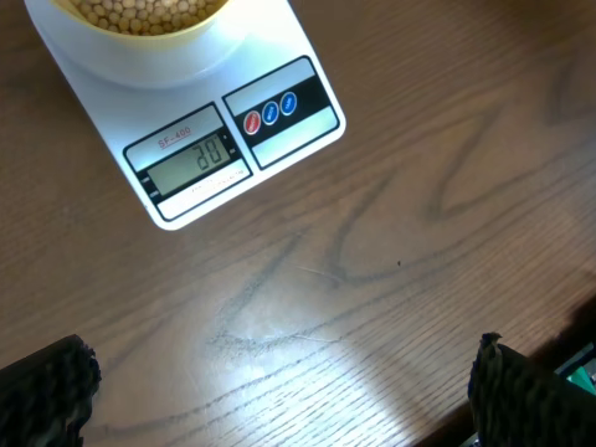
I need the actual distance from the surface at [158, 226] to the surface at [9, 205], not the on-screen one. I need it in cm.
Straight line: 9.9 cm.
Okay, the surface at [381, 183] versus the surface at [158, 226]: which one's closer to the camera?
Going with the surface at [158, 226].
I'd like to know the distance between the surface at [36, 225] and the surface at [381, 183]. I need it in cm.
Just about 24.8 cm.
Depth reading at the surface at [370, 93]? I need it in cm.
About 31.2 cm.
